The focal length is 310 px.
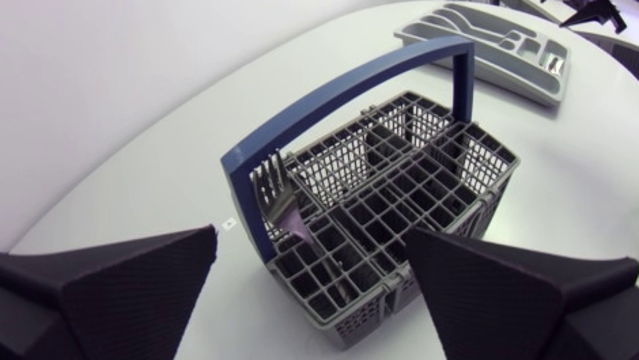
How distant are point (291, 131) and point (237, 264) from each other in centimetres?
24.5

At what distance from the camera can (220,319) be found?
30.5 cm

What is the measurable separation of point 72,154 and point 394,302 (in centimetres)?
66.5

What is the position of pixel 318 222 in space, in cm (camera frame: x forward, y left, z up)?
(22.6, 0.0, -3.1)

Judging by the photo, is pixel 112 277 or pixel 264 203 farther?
pixel 264 203

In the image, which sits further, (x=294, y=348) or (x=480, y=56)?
(x=480, y=56)

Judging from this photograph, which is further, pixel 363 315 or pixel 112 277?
pixel 363 315

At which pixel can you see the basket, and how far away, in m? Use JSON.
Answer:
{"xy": [386, 203], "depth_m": 0.228}

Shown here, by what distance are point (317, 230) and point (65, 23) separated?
595 millimetres

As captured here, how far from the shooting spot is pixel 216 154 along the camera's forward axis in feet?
1.618

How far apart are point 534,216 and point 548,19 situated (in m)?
0.936

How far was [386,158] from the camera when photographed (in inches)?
10.64

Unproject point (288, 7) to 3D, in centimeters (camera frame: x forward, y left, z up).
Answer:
(71.7, 7.9, 45.3)

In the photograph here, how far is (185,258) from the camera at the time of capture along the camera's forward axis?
0.272 ft

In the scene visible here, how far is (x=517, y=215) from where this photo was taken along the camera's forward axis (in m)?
0.320

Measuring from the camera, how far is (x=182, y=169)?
1.588 ft

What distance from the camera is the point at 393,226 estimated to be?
0.227 meters

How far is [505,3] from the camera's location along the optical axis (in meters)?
1.063
